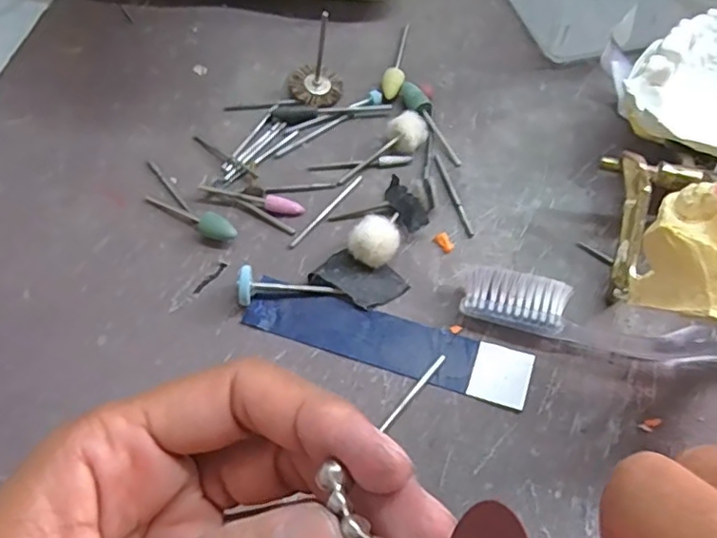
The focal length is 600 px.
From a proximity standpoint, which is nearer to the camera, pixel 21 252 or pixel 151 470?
pixel 151 470

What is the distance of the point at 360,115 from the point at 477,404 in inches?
5.62

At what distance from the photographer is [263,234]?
0.803 feet

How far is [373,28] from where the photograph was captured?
1.001 ft

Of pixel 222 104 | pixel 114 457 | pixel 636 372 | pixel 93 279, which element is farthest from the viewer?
pixel 222 104

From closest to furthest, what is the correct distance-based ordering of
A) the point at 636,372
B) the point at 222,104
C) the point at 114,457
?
the point at 114,457 < the point at 636,372 < the point at 222,104

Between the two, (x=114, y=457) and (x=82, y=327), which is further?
(x=82, y=327)

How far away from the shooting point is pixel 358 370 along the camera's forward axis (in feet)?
0.697

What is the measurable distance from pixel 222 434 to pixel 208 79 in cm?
20.3

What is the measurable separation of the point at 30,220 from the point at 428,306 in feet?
0.551

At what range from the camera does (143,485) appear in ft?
0.449

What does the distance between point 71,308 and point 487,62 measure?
8.52 inches

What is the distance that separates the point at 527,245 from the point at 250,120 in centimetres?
13.5

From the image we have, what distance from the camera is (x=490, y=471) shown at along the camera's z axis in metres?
0.194

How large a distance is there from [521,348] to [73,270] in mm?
174

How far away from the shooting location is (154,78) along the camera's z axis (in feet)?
0.953

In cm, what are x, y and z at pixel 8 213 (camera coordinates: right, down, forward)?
(-14.7, -2.3, 25.4)

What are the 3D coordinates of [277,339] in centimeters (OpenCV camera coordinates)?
(-3.0, 2.6, 22.0)

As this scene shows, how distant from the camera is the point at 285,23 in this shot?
30.9cm

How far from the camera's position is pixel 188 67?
0.292m

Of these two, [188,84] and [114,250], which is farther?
[188,84]

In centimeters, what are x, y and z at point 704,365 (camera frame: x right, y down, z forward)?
(12.0, 3.4, 21.1)

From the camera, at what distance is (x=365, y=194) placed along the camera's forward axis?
254 mm
